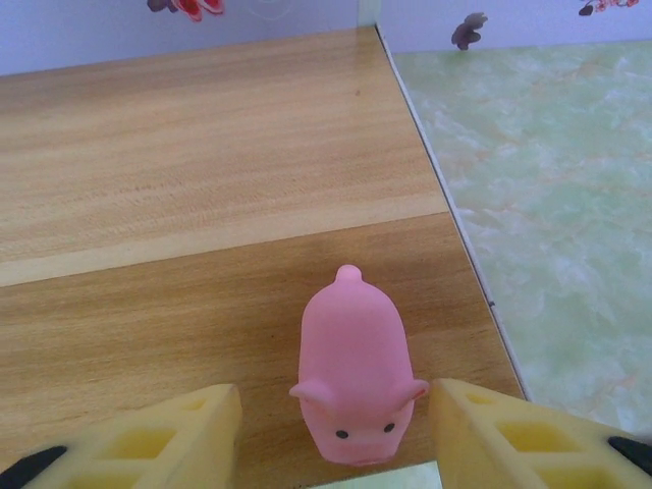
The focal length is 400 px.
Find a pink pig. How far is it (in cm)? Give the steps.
Position in the image: (357, 391)
Endpoints: (319, 292), (388, 460)
Apparent span = √((388 - 319)² + (460 - 292)²) = 182 px
Actual span ≈ 4.5 cm
Distance = focal length · actual span / apparent span = 400 · 4.5 / 182 = 9.9 cm
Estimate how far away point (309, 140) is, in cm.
16.7
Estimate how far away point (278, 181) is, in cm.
15.7
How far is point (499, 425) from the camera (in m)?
0.071
